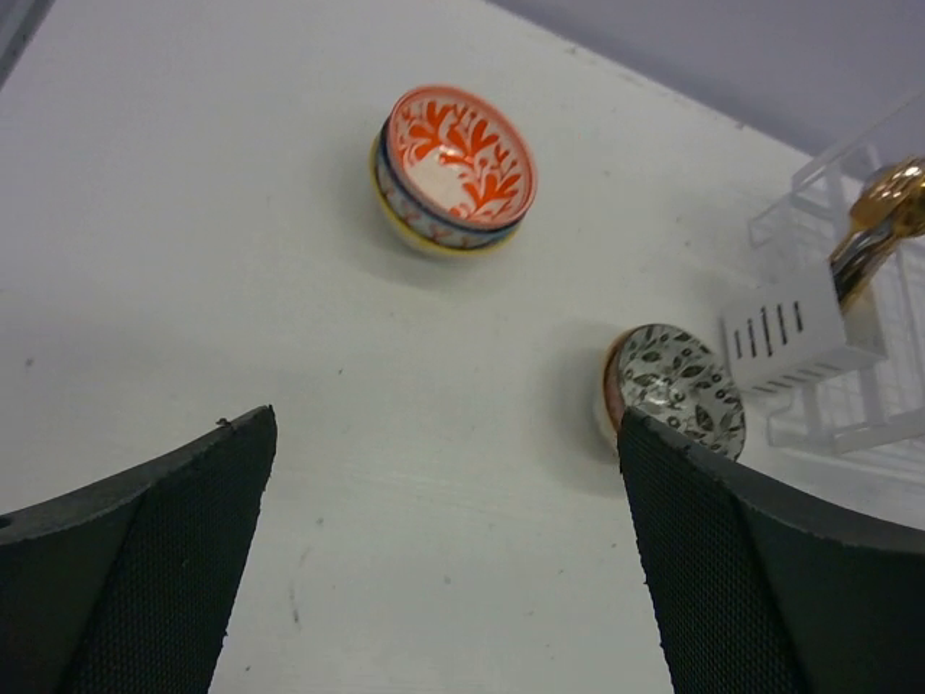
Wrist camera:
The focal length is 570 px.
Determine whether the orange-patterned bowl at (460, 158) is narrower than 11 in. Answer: yes
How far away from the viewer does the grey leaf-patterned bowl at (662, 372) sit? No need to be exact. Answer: I'd say 46 cm.
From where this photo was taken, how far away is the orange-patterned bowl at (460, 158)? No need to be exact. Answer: Roughly 44 cm.
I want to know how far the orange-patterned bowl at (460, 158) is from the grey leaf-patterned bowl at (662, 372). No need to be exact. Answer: 24 cm or so.
